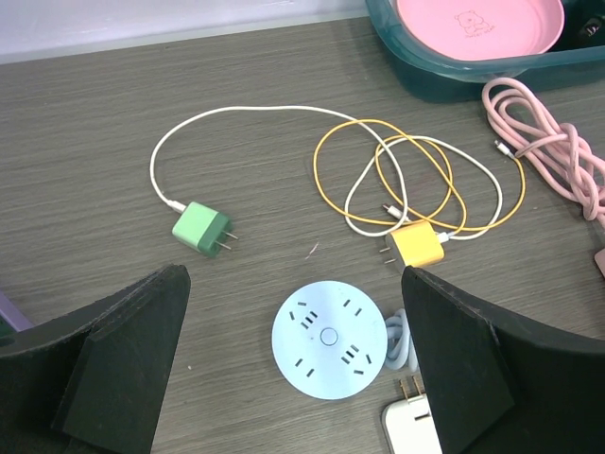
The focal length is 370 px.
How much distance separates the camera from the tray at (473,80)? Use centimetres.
Approximately 41.3 centimetres.
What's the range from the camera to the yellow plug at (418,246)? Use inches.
Approximately 14.1 inches.
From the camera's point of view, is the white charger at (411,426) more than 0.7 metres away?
No.
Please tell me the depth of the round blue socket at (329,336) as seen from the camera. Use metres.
Approximately 0.319 metres.
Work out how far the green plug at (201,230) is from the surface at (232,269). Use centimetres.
Approximately 4.9 centimetres.
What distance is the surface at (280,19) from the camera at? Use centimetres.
Approximately 52.1 centimetres.
